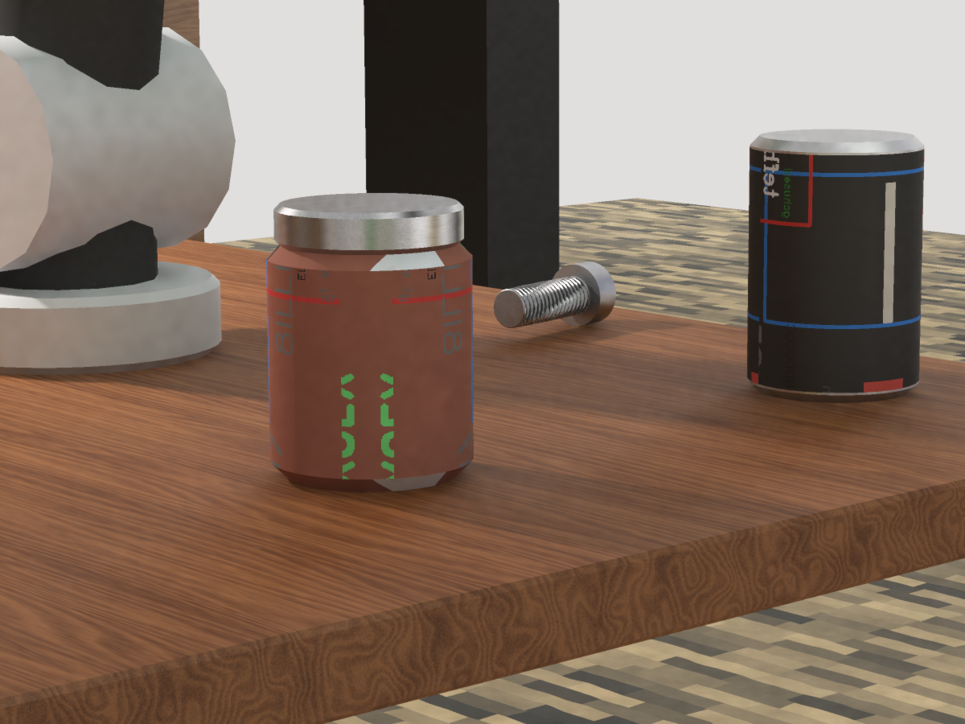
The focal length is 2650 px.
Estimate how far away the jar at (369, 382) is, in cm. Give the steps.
Physical span ~ 11.3 cm
Edge pixels: (368, 193), (370, 491)
Apparent span = sqrt((370 - 368)**2 + (491 - 193)**2) = 298 px
Depth = focal length * physical span / apparent span = 2650 * 11.3 / 298 = 100.5 cm
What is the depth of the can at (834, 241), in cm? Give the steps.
Physical span ~ 11.8 cm
Edge pixels: (832, 402), (837, 129)
Apparent span = sqrt((837 - 832)**2 + (402 - 129)**2) = 273 px
Depth = focal length * physical span / apparent span = 2650 * 11.8 / 273 = 114.5 cm
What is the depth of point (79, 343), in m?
1.19
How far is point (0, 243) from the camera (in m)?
1.19
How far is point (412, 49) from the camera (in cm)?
376.8
